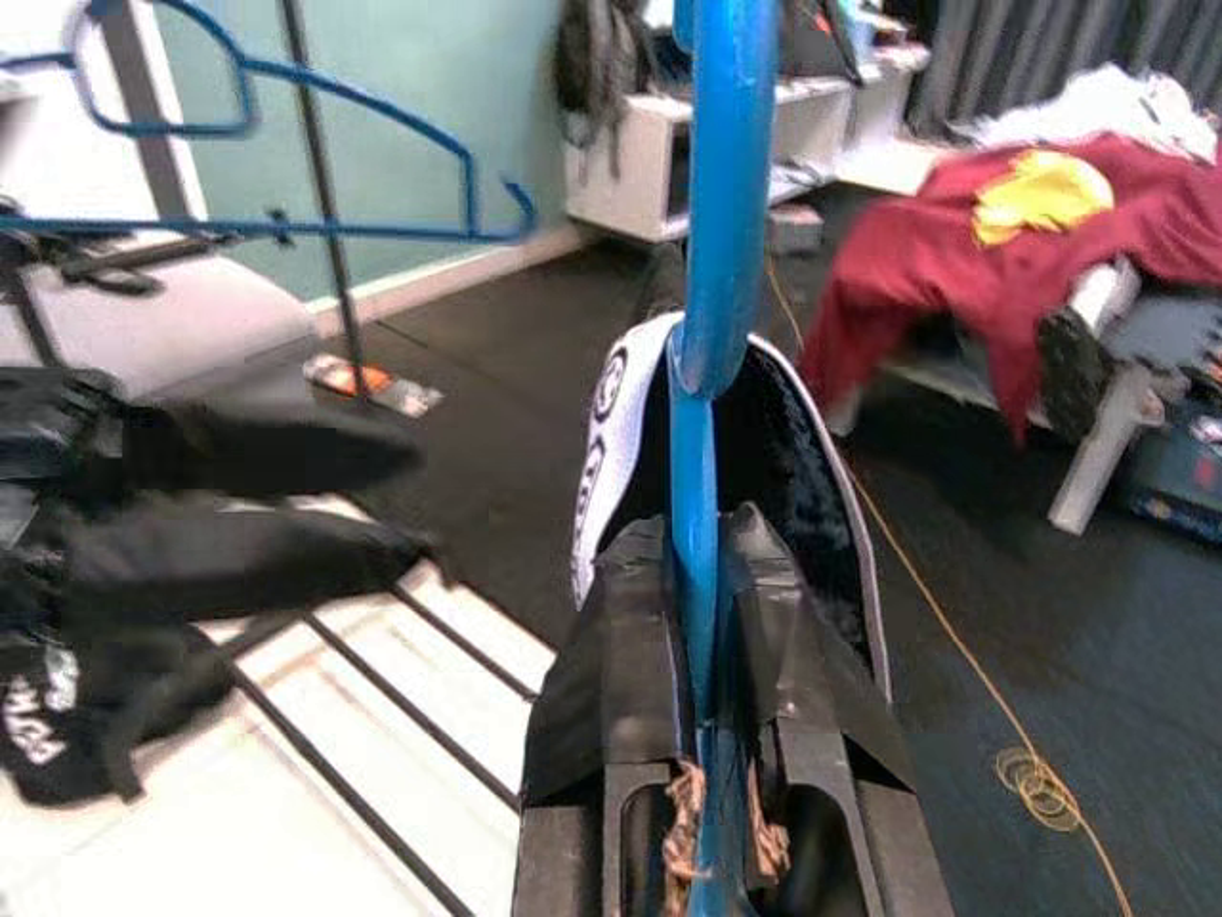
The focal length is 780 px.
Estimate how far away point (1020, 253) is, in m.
1.178
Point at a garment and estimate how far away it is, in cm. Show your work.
Pixel: (1051, 191)
Opposite edges: (978, 205), (1103, 177)
Apparent size = √((1103 - 978)² + (205 - 177)²) = 128 px
True size ≈ 19.5 cm
Distance from the camera = focal length × true size / apparent size = 780 × 19.5 / 128 = 118.8 cm
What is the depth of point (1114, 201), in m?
1.262
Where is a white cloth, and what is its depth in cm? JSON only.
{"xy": [1148, 109], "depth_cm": 140.0}
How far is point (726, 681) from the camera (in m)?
0.082
